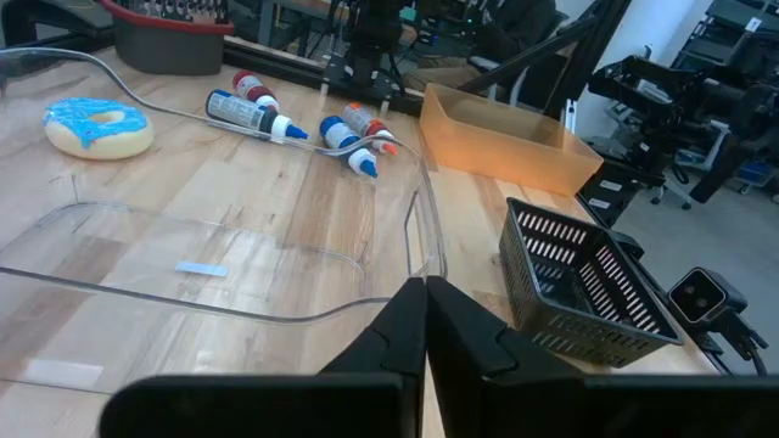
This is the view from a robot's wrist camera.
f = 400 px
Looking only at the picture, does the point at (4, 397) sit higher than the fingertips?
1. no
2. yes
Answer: 1.
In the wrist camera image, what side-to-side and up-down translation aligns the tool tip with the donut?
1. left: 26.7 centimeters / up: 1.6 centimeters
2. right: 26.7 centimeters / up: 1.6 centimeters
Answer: 1.
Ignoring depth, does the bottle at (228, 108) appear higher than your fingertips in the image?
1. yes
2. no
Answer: 1.
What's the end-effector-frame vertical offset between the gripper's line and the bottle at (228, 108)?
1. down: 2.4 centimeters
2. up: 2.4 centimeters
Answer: 2.
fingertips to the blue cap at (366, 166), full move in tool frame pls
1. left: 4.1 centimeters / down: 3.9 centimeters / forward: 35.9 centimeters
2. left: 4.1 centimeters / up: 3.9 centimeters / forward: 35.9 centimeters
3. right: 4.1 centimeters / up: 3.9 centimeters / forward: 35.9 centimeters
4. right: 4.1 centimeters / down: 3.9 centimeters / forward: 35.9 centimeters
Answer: 1.
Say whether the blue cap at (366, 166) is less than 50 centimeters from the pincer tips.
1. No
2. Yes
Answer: 2.
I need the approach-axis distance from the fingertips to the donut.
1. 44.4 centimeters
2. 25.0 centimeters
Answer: 2.
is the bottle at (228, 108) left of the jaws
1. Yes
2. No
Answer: 1.
